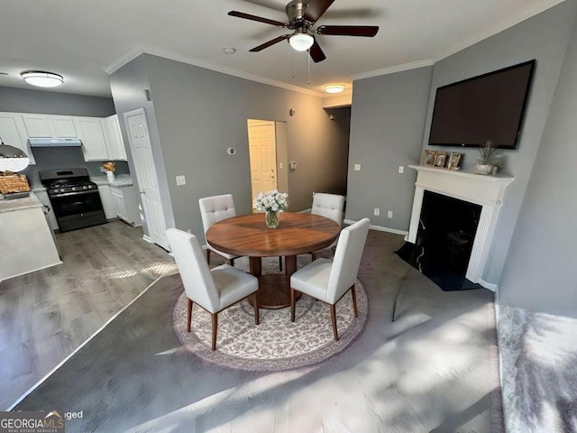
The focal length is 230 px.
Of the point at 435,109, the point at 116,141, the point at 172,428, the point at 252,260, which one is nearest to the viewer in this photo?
the point at 172,428

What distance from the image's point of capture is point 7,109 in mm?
4152

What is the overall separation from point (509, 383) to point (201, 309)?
2378 millimetres

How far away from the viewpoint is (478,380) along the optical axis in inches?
62.2

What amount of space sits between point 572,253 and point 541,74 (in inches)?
60.7

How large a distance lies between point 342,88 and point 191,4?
10.9 ft

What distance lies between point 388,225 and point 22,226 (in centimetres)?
536

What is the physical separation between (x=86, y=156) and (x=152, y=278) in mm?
3721

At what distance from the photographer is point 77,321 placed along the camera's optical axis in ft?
7.19

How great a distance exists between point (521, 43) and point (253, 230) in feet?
9.78

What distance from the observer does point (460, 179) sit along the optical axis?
8.93ft

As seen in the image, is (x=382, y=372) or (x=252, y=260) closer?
(x=382, y=372)

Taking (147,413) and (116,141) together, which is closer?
(147,413)

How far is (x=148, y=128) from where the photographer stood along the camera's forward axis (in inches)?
120

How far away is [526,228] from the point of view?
205 centimetres

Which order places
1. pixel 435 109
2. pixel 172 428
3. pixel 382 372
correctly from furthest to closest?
1. pixel 435 109
2. pixel 382 372
3. pixel 172 428

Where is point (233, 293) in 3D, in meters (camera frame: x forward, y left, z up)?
(1.86, 0.44, -0.61)

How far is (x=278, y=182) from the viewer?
4.96 meters

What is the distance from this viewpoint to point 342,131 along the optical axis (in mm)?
6094

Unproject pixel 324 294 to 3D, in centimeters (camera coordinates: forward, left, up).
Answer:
(188, -28, -62)

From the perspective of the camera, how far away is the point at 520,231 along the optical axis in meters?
2.14

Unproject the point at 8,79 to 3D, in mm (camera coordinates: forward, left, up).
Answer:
(3727, 4444, 2168)

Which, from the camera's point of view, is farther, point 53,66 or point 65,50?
point 53,66
